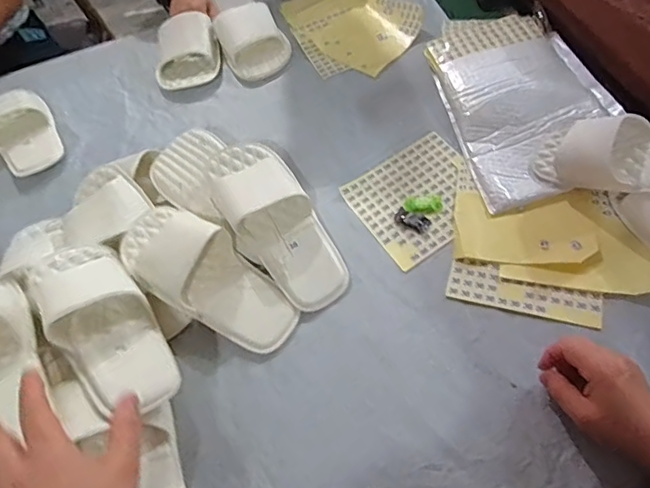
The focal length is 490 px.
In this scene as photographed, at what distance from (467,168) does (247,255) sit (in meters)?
0.31

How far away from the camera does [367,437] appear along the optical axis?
510 millimetres

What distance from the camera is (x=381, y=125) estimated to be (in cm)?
72.9

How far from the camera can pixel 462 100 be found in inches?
27.08

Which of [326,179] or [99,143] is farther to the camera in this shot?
[99,143]

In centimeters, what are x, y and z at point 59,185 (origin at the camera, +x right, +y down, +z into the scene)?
(-40.3, -9.4, 80.5)

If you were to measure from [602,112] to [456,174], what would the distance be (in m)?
0.21

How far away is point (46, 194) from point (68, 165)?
0.06 meters

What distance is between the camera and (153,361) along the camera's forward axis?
1.782 ft

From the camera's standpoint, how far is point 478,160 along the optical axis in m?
0.65

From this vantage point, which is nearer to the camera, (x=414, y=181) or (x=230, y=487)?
(x=230, y=487)

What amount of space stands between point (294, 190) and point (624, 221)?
0.40 m

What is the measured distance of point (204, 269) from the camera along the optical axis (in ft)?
2.05

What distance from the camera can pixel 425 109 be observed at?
0.72m

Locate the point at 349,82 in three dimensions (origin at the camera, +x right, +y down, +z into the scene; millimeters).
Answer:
(41, -267, 789)

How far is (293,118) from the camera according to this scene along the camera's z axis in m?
0.77

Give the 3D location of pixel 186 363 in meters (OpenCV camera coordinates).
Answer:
(-0.153, 0.132, 0.598)

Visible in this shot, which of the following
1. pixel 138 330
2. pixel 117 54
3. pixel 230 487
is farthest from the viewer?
pixel 117 54

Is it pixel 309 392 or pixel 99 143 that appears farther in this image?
pixel 99 143

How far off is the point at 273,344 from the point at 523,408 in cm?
27.5

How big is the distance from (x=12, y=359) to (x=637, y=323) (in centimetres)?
64.3

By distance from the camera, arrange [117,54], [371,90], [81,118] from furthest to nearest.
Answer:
[117,54], [81,118], [371,90]

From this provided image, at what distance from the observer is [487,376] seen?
1.687ft
